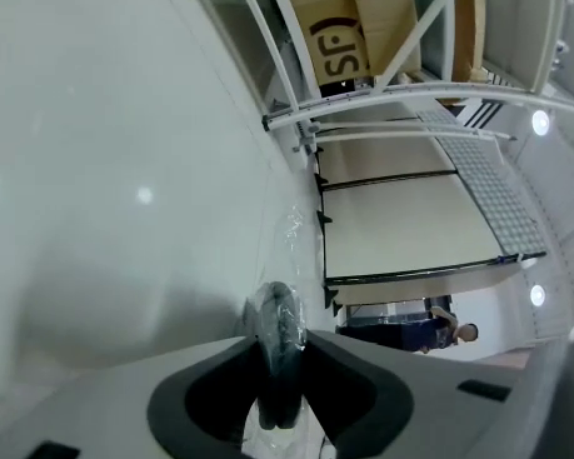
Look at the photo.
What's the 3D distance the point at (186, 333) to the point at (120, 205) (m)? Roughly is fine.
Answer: roughly 0.17 m
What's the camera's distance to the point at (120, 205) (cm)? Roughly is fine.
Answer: roughly 15 cm
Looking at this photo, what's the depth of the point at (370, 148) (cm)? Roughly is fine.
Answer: roughly 182 cm
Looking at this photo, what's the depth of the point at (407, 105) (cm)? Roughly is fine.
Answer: roughly 204 cm
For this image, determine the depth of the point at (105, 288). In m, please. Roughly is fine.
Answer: roughly 0.12 m
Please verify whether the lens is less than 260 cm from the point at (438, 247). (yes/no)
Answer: yes
